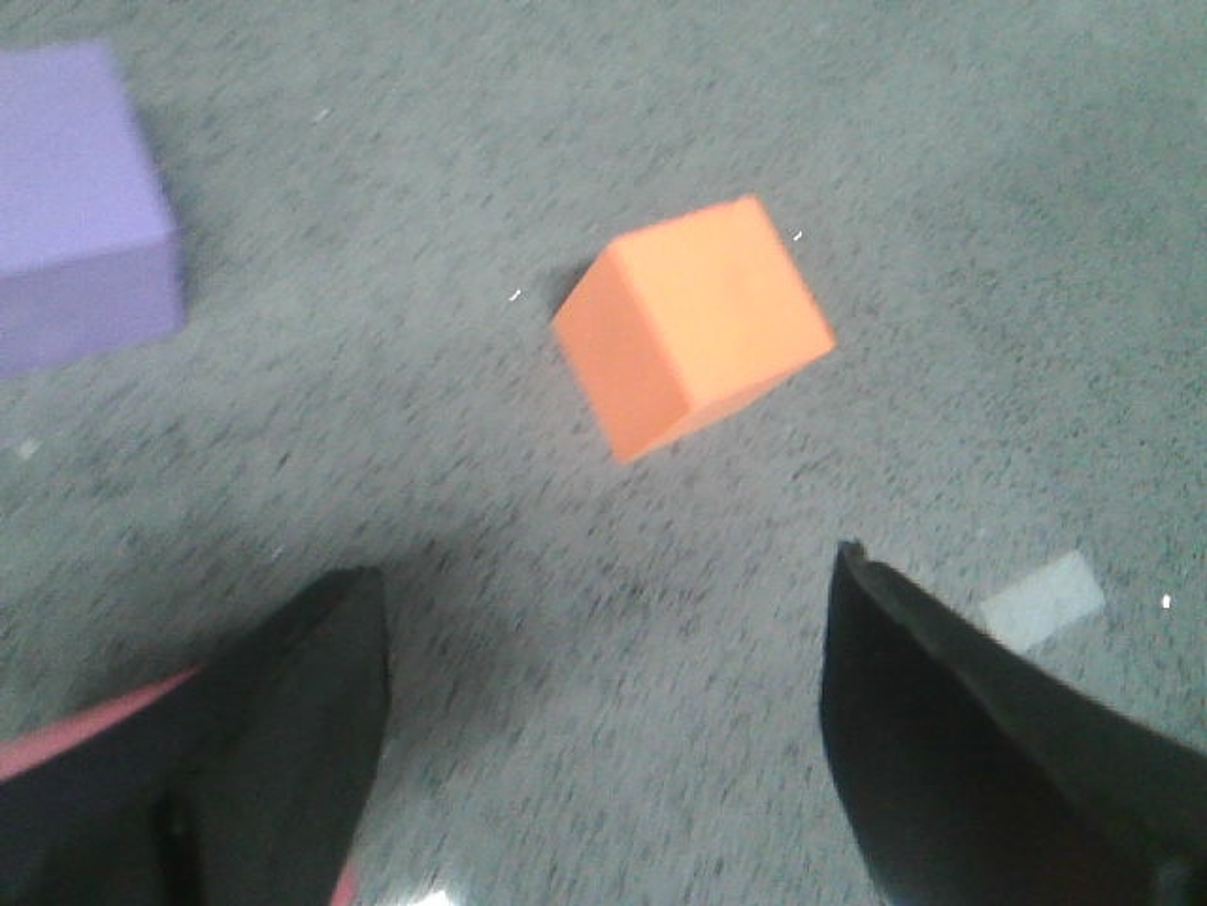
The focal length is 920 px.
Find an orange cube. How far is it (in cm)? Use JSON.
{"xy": [693, 312], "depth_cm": 29.0}
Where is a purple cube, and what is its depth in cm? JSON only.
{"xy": [89, 255], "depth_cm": 23.6}
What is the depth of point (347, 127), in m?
0.340
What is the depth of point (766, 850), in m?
0.303
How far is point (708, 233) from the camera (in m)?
0.303
